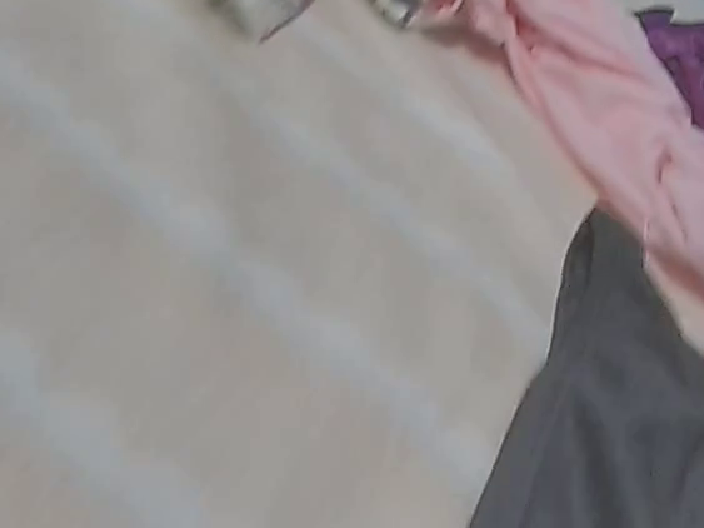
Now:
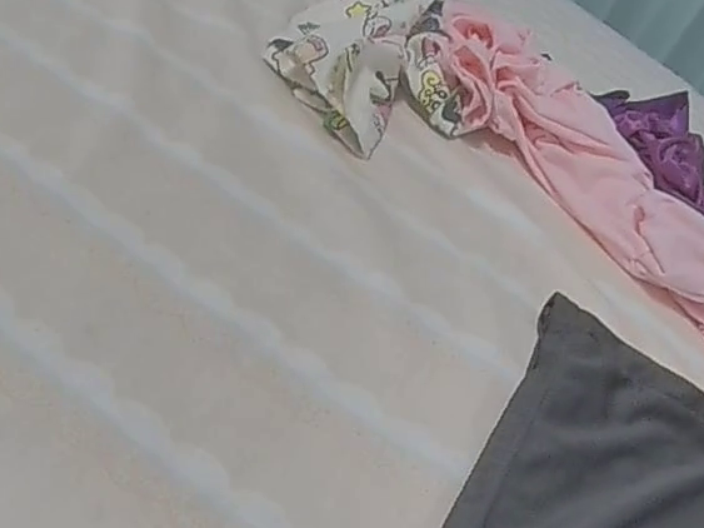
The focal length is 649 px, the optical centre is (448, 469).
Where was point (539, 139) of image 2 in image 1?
[536, 45]
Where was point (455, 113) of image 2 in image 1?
out of view
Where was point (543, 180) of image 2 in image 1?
[532, 99]
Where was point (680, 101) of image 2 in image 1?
out of view
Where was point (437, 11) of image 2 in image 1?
out of view
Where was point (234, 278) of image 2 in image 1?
out of view
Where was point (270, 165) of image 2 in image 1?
[89, 42]
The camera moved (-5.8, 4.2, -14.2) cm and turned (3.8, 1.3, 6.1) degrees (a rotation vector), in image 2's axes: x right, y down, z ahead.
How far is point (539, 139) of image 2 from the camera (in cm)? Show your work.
Same point in image 1: (536, 45)
Lens distortion: too large to triangulate
Depth ≈ 51.0 cm
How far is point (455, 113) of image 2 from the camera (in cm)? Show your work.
Same point in image 1: out of view, so can't triangulate
Depth ≈ 46.0 cm
